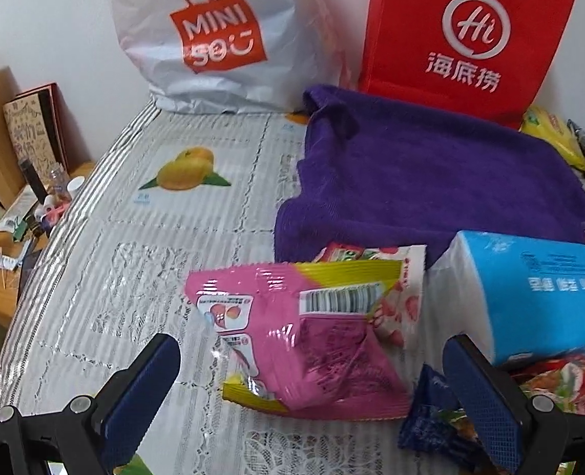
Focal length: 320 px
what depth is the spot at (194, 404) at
157 mm
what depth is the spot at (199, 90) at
326 mm
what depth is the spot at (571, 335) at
127 mm
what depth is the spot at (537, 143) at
321 mm
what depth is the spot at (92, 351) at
170 mm
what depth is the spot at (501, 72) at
279 mm
